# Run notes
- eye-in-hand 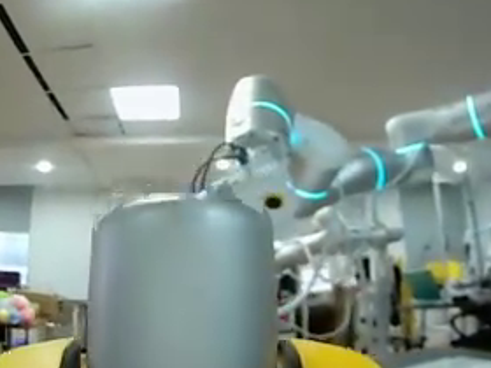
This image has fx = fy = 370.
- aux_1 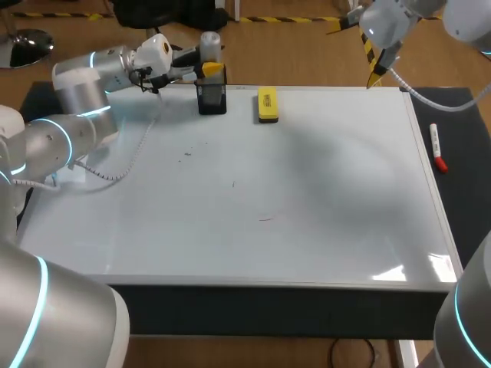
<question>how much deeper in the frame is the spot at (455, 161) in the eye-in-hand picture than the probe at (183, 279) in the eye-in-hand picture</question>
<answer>approximately 15.0 ft</answer>
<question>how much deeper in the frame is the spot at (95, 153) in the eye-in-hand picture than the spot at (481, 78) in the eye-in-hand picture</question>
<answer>approximately 3.4 ft</answer>
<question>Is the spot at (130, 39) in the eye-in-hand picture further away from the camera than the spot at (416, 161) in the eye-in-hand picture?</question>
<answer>yes</answer>
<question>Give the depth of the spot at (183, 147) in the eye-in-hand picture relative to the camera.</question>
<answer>approximately 14.1 ft</answer>
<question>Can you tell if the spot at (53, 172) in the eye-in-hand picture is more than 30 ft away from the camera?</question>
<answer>no</answer>
